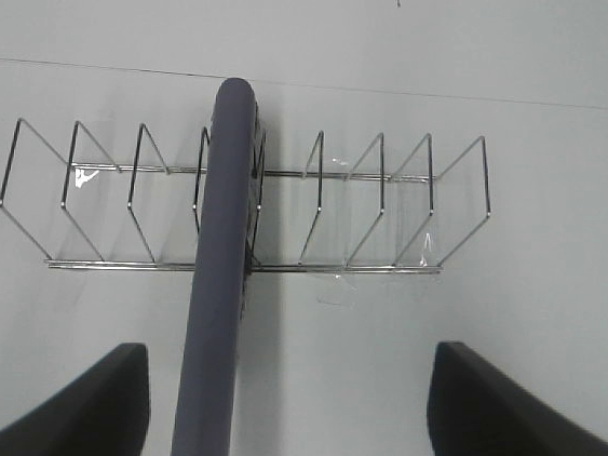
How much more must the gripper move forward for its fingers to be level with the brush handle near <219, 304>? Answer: 15.4cm.
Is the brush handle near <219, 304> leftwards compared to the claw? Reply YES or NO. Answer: YES
